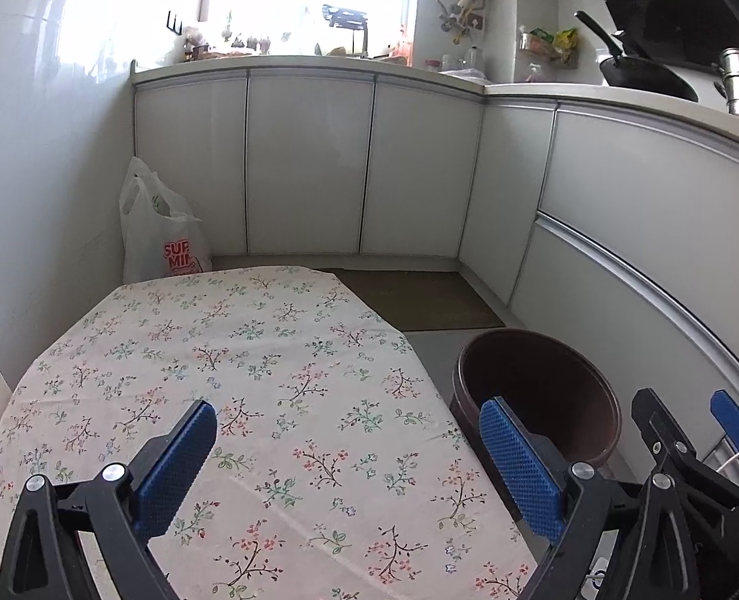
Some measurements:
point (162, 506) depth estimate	2 in
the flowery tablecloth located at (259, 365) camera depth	16 in
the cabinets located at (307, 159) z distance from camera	39 in
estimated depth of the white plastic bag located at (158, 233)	31 in
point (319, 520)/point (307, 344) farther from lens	point (307, 344)
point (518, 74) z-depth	44 in
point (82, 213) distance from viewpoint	23 in
